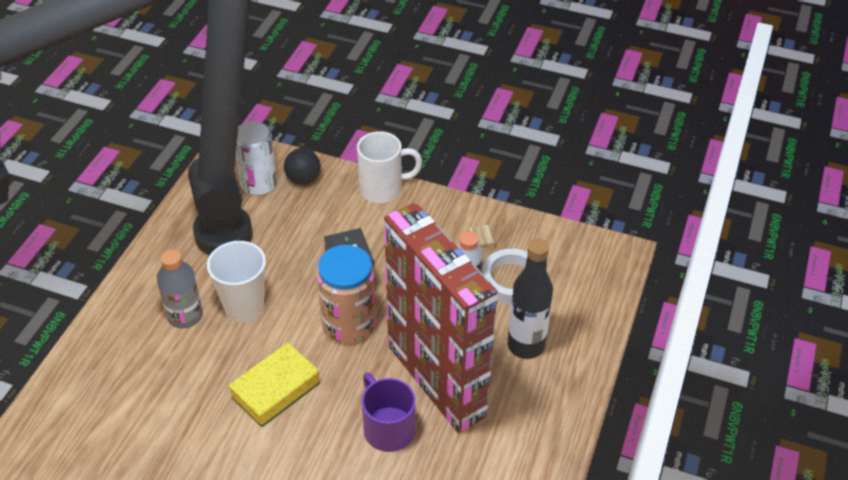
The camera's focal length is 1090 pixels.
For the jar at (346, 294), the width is 0.08 metres.
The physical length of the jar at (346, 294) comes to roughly 0.16 metres.
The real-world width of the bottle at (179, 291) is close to 0.06 metres.
